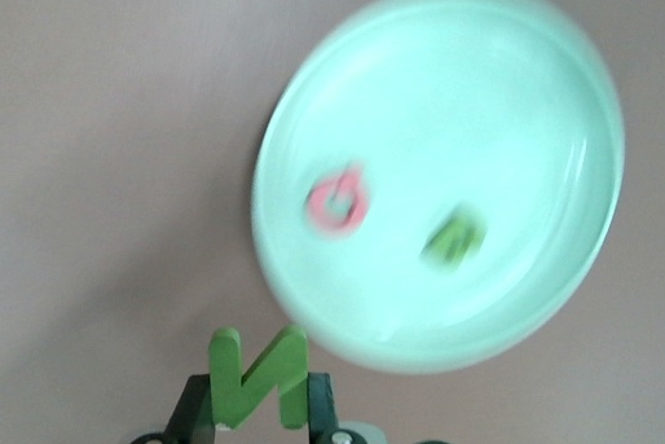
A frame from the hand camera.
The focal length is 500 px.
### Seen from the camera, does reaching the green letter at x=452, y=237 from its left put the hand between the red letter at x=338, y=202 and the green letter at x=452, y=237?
yes

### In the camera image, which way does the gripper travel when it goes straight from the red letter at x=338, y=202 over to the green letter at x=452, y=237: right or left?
right

